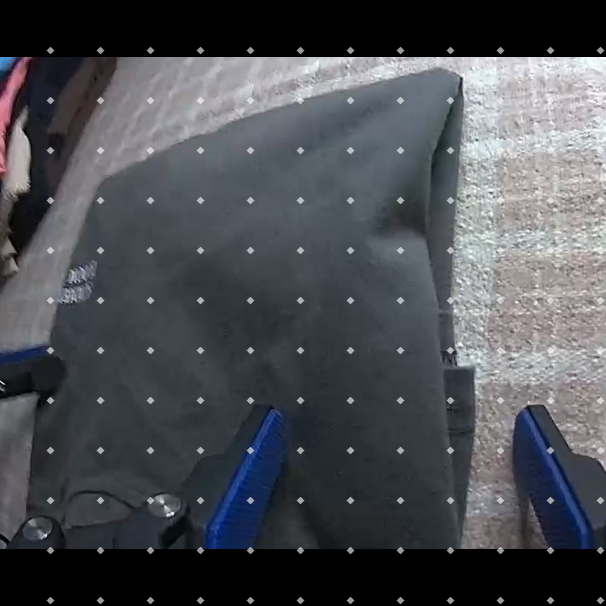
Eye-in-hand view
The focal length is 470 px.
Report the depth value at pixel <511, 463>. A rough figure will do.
10cm.

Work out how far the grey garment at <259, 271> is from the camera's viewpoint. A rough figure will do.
Approximately 15cm.

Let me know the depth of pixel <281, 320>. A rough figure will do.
Roughly 14cm from the viewpoint.

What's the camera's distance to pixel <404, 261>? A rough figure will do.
Close to 13cm.

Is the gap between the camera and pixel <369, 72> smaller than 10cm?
No

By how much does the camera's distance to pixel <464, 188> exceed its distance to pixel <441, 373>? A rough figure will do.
Pixel <464, 188> is farther by 3cm.

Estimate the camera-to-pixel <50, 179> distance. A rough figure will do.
Looks like 40cm.

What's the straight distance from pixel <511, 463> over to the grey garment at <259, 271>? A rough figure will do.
Looks like 10cm.

